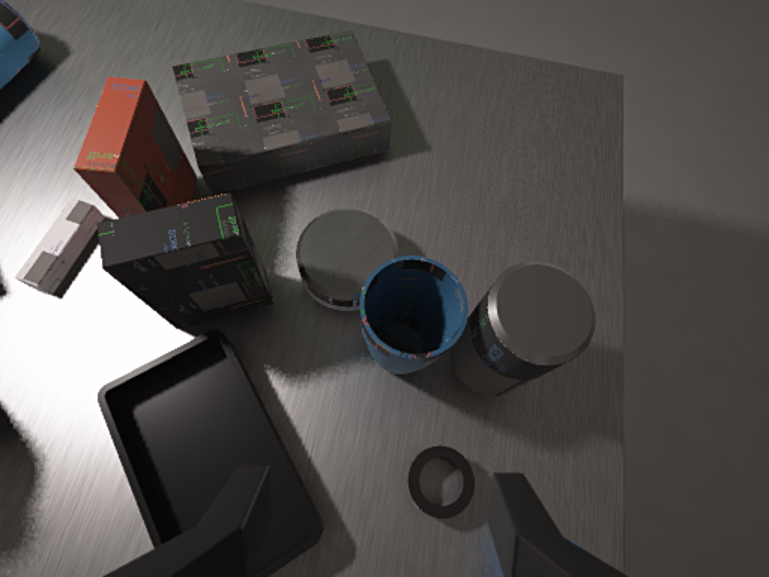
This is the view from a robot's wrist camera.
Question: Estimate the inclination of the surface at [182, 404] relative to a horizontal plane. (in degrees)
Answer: 0 deg

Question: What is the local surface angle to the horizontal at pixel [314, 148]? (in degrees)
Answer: 89 deg

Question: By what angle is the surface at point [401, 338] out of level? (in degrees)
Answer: 0 deg

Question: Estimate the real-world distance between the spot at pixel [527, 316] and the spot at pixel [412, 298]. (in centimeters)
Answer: 10.1 centimeters

